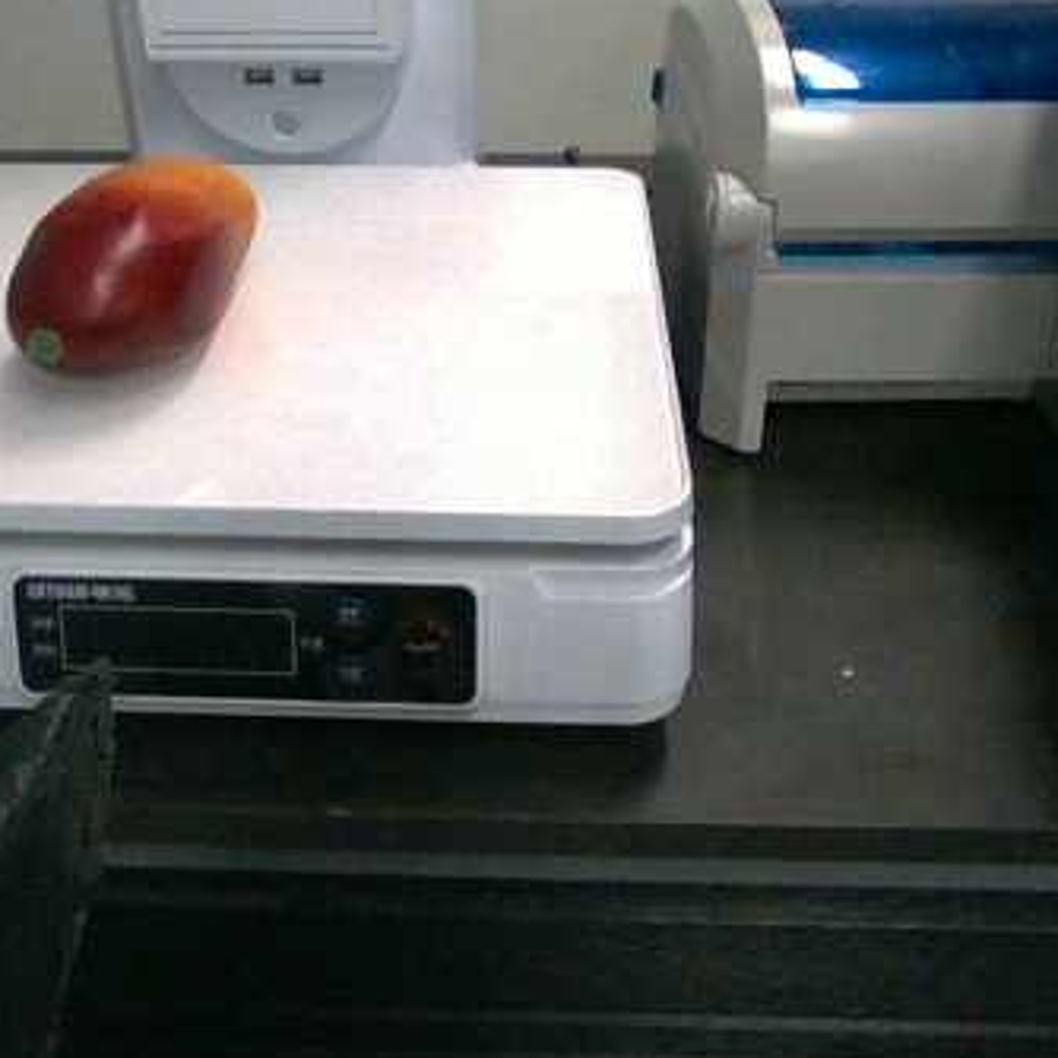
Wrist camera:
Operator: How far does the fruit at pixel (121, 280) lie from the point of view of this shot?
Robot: Somewhere near 38.1 cm.
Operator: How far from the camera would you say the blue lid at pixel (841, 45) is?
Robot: 48.9 cm.
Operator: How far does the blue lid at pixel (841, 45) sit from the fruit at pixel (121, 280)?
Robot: Estimated: 28.5 cm.
